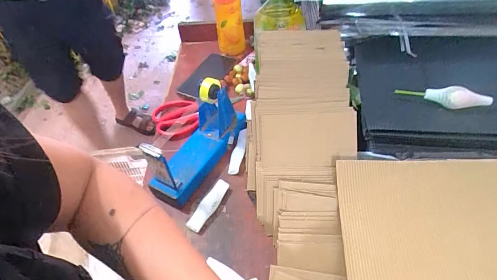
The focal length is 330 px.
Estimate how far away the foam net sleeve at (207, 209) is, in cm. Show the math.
Edges: (226, 182), (190, 230)
True size ~ 9.2 cm
Size in pixels = sqrt((226 - 190)**2 + (230 - 182)**2) = 60 px
Depth = focal length * true size / size in pixels = 330 * 9.2 / 60 = 50.6 cm
